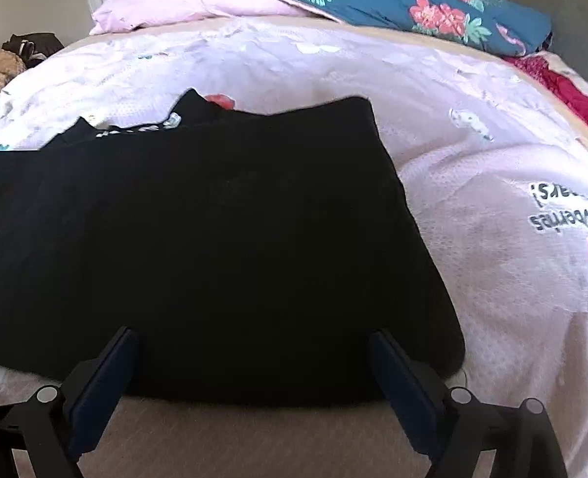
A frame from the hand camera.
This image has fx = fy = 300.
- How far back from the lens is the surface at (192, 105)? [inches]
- 9.9 inches
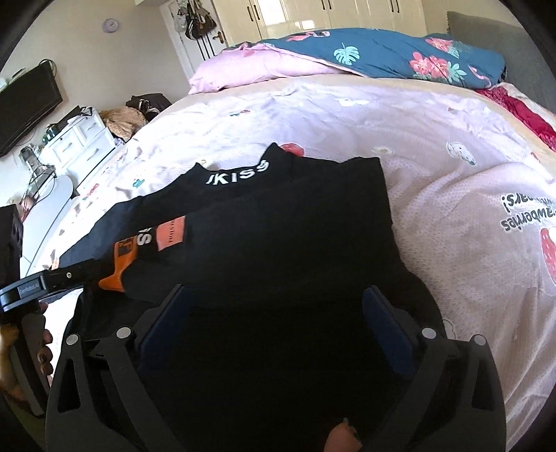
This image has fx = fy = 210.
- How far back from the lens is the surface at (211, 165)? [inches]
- 13.5 inches
